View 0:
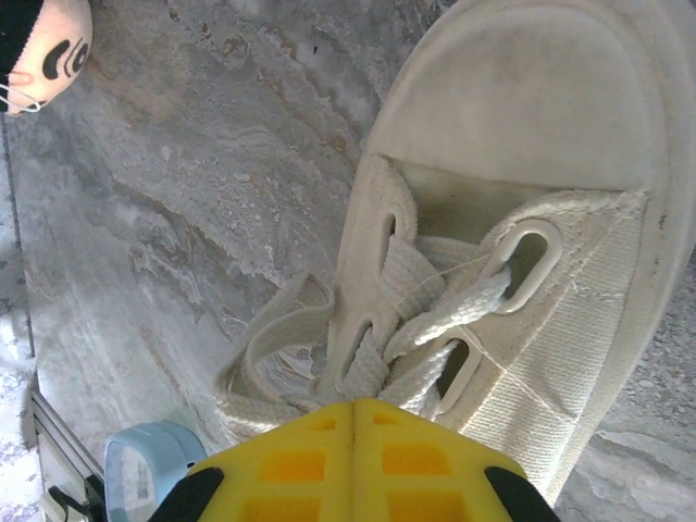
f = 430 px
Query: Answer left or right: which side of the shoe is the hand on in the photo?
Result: Left
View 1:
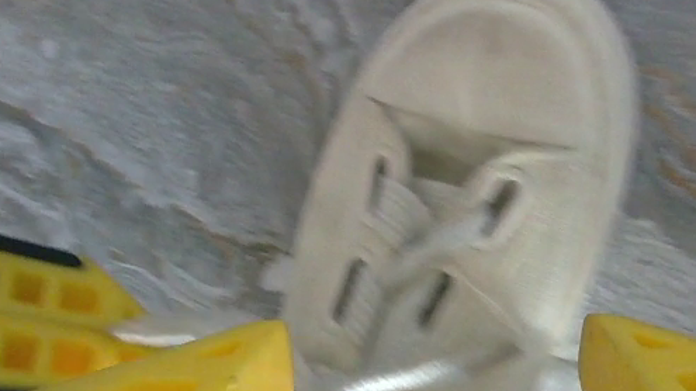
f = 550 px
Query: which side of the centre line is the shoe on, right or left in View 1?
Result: Right
